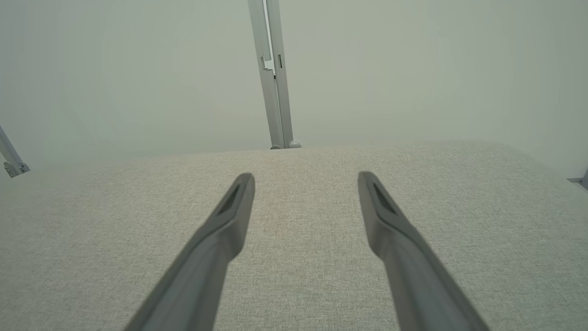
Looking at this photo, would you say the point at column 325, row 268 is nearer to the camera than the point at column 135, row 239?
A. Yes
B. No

A. Yes

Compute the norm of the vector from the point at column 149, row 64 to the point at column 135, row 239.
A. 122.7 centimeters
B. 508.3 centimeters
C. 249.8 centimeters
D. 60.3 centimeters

D. 60.3 centimeters

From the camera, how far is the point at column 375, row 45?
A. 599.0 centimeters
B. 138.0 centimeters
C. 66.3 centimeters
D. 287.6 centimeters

C. 66.3 centimeters

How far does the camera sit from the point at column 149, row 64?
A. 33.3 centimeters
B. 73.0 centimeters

B. 73.0 centimeters

